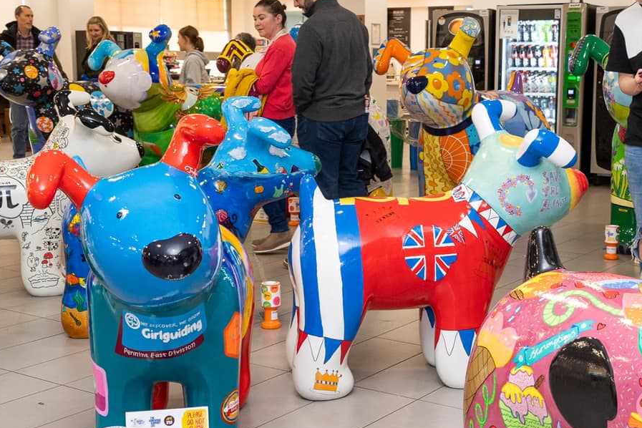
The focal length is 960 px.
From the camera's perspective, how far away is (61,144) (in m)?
4.86

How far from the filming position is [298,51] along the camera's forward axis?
5056 mm

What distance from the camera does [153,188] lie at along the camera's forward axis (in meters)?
2.51

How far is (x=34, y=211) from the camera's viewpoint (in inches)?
196

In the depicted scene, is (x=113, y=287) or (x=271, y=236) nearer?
(x=113, y=287)

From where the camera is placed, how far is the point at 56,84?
541 cm

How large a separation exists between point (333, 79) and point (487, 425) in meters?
3.19

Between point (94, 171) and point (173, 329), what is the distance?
2260mm

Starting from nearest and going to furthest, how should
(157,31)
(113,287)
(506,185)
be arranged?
1. (113,287)
2. (506,185)
3. (157,31)

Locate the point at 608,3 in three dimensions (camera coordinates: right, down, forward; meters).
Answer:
(2.94, -2.15, 9.62)

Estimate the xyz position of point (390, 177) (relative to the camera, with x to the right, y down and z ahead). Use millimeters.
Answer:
(515, -269, 7011)

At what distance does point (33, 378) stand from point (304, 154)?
1.41m

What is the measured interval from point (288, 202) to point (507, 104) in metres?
2.51

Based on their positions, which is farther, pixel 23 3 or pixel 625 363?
pixel 23 3

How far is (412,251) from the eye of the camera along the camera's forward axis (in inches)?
134

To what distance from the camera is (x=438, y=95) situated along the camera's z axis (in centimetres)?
543

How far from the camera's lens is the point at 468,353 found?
3578mm

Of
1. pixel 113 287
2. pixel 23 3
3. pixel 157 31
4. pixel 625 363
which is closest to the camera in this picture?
pixel 625 363

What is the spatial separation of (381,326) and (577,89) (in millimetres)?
5319

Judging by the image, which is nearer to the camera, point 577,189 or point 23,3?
point 577,189

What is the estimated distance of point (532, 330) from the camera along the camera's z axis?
210cm

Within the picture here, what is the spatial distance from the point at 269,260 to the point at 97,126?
172cm

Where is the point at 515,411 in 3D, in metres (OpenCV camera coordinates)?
(0.43, 0.44, 2.10)
